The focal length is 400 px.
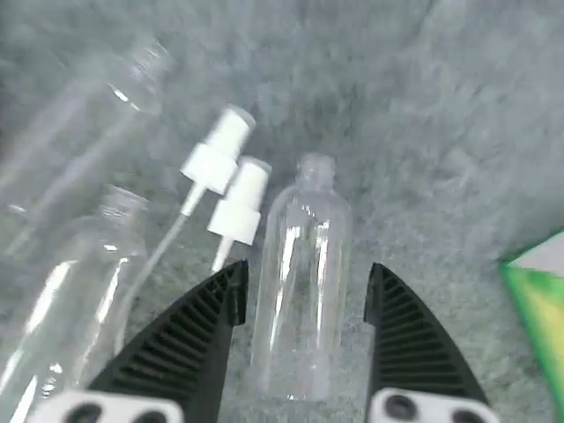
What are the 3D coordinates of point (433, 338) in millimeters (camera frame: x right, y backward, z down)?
(35, -96, 30)

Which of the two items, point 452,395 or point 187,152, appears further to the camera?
point 187,152

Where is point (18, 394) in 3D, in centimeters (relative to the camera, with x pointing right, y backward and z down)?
(-13.3, -19.4, 8.9)

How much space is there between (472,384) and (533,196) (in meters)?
0.199

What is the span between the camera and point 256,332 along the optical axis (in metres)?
0.213

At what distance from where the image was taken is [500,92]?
0.241 meters

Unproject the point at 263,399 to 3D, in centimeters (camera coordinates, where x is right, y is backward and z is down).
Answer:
(-1.4, -21.2, 10.0)

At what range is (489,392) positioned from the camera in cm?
23.0

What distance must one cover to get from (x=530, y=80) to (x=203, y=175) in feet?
0.675

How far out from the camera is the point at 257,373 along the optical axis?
0.697ft

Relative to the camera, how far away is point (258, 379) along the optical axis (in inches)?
8.36

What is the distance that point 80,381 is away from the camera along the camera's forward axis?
198mm

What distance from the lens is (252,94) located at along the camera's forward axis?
8.67 inches

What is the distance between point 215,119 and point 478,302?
0.601 feet

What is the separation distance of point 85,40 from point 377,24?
6.35 inches

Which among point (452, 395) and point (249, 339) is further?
point (249, 339)

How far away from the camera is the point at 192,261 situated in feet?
0.687

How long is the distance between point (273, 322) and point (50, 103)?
0.532 feet

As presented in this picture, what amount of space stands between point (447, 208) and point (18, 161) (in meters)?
0.232

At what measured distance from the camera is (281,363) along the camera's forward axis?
0.704 feet

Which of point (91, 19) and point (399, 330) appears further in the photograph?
point (91, 19)
